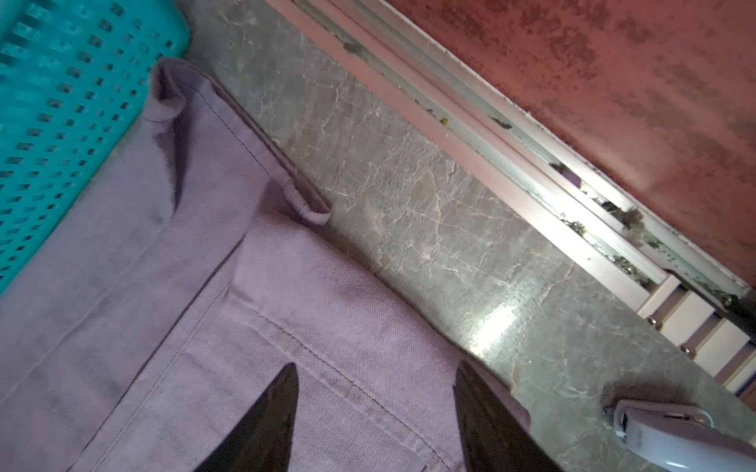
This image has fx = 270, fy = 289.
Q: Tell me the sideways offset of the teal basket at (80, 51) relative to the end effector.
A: 16.3 cm to the left
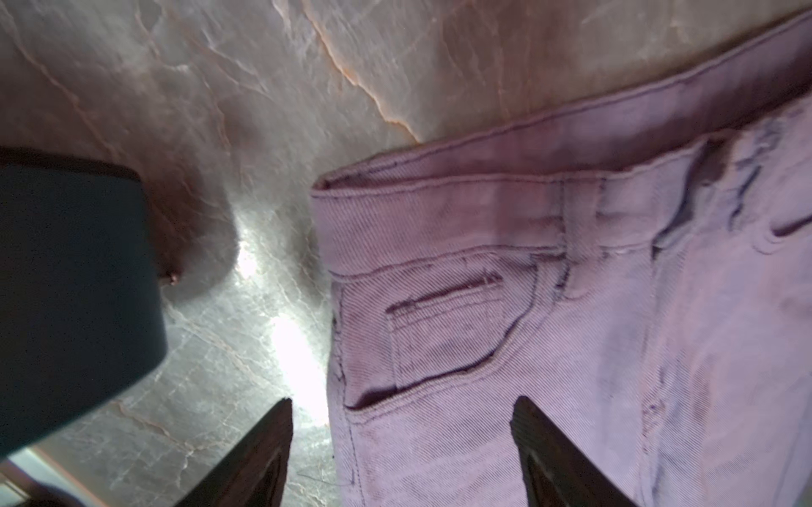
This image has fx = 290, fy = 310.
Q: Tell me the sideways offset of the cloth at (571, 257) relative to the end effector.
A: 7.5 cm to the right
